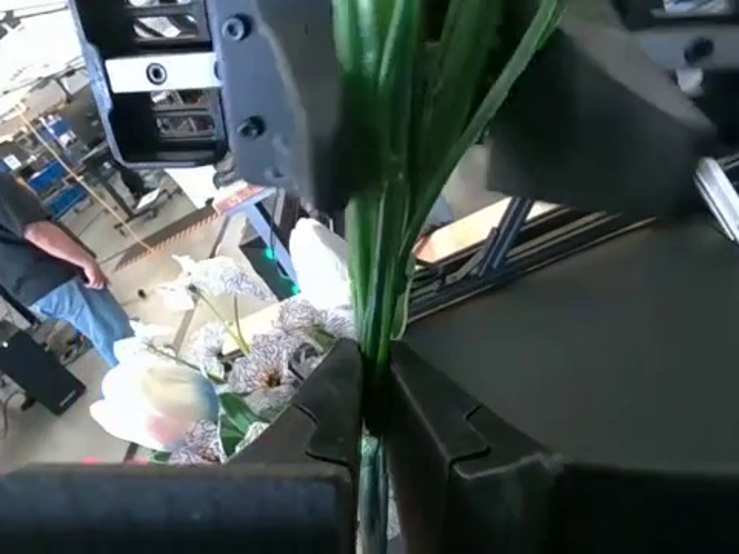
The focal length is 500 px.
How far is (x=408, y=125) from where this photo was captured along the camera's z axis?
93mm

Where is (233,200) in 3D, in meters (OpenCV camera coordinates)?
(-0.465, -0.259, 1.667)

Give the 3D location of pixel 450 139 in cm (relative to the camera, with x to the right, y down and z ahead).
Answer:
(1.5, -2.6, 9.7)

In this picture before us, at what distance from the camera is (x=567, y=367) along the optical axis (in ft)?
1.670

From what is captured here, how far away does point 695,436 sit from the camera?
0.406 m

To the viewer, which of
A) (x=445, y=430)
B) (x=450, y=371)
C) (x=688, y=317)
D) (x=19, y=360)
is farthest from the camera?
(x=19, y=360)

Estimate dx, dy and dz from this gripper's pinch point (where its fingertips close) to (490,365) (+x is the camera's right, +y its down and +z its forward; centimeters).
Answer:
(13.0, 7.7, 44.6)

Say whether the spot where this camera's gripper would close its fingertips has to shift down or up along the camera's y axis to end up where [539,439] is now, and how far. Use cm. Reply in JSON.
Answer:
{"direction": "down", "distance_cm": 12.7}

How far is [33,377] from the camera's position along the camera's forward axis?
3.089 m

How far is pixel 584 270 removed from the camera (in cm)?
60.6

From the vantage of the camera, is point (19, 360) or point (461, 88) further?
point (19, 360)

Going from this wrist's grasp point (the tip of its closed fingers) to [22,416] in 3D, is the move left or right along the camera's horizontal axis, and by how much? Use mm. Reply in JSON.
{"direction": "left", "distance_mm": 2544}

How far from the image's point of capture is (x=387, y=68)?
89 mm

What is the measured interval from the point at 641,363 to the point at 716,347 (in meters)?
0.059

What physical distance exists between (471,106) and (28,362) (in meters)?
3.784

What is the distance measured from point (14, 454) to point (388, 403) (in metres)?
3.914

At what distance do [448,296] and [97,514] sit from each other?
0.644 metres

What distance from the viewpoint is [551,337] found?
21.58 inches

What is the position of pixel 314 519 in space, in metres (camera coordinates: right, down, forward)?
(-0.004, 0.017, 0.034)

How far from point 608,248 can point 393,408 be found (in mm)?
601

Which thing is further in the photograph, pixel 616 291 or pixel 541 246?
pixel 541 246

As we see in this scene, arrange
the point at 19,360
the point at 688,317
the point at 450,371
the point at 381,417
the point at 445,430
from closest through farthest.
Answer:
the point at 445,430, the point at 381,417, the point at 688,317, the point at 450,371, the point at 19,360

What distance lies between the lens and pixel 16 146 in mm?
4326

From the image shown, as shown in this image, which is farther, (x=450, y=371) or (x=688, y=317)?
(x=450, y=371)

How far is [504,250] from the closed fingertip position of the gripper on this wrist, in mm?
553

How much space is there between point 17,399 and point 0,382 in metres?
0.196

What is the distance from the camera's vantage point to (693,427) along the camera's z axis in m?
0.412
